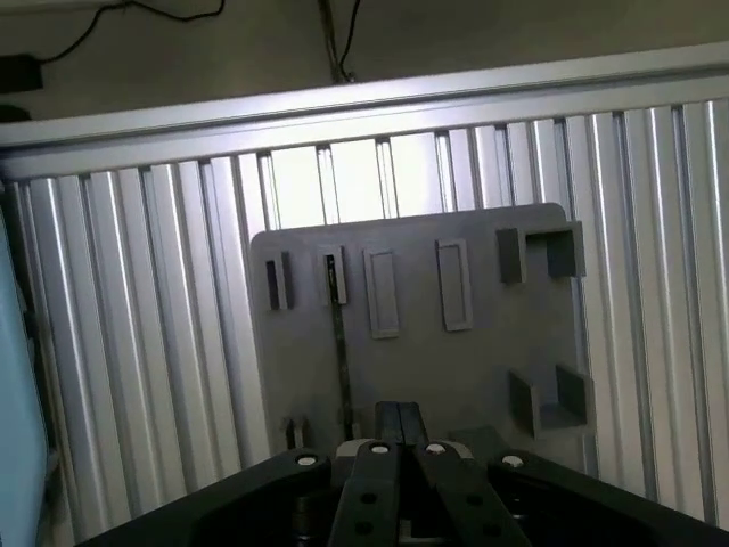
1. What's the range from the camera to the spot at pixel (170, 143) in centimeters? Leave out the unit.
29.5
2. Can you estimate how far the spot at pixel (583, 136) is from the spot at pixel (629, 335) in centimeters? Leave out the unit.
14.0
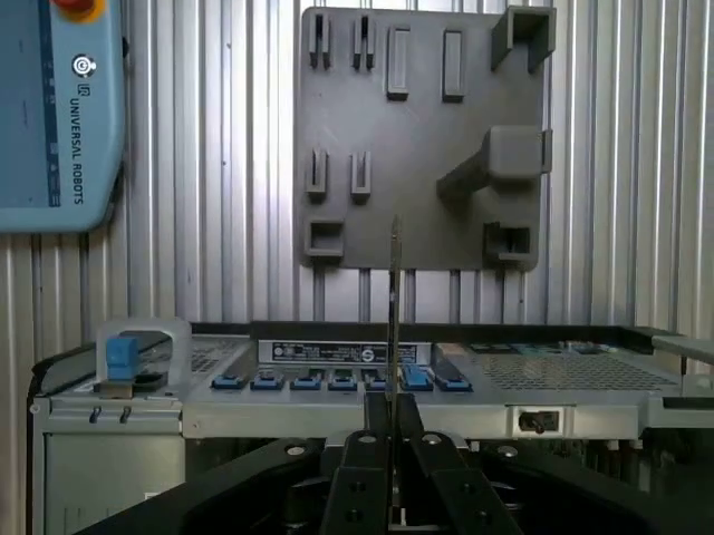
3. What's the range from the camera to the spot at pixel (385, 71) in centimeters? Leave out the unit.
36.7
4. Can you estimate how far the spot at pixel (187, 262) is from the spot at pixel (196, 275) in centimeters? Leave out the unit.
1.4
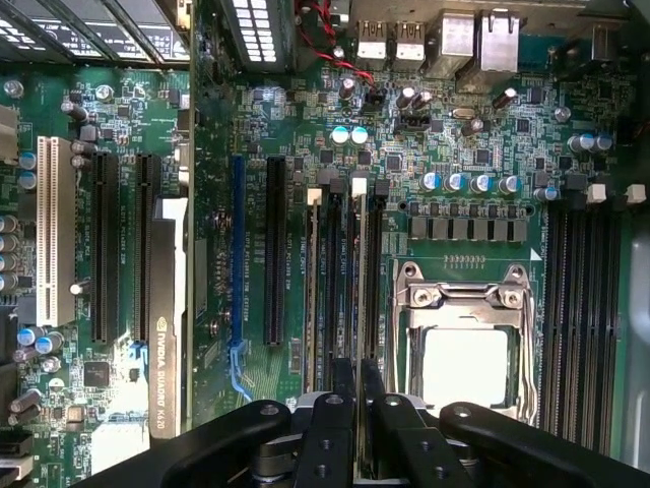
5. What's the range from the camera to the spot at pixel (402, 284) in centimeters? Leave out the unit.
20.0
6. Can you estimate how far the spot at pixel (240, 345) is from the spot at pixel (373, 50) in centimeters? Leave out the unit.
15.1
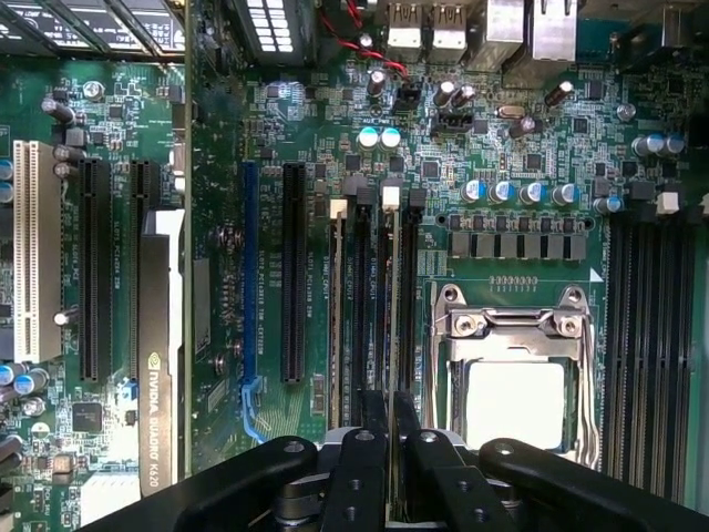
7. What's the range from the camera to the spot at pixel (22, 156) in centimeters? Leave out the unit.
16.4
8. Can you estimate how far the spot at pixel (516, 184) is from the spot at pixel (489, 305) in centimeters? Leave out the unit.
5.4
